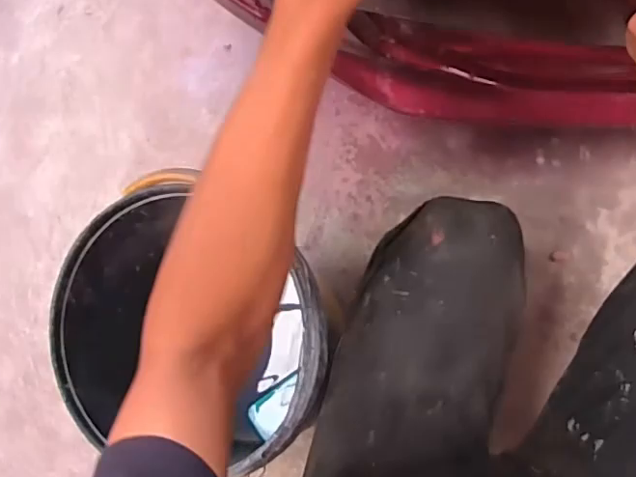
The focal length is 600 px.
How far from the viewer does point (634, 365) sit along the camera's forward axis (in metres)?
0.487

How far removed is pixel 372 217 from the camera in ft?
2.983

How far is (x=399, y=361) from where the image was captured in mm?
503

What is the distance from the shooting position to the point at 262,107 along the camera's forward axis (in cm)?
35.4

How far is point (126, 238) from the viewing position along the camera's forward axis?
690 mm

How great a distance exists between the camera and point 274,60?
35.6 cm

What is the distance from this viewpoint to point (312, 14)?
1.149 feet

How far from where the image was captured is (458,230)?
0.530 m

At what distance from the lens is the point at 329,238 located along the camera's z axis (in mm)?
922
